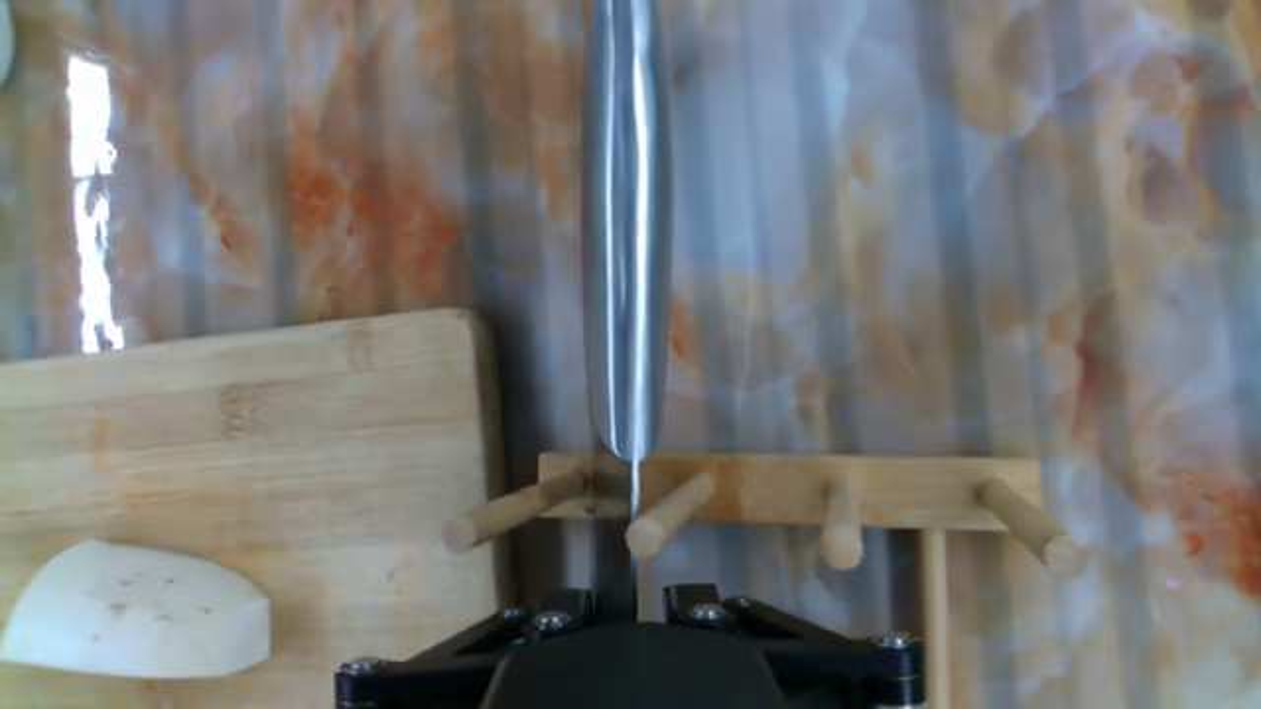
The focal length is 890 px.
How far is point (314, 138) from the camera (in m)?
0.339
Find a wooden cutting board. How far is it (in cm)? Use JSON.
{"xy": [278, 451], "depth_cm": 31.9}
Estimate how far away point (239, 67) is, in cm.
34.7
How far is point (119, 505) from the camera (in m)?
0.333
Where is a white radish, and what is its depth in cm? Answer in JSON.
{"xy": [129, 611], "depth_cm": 29.7}
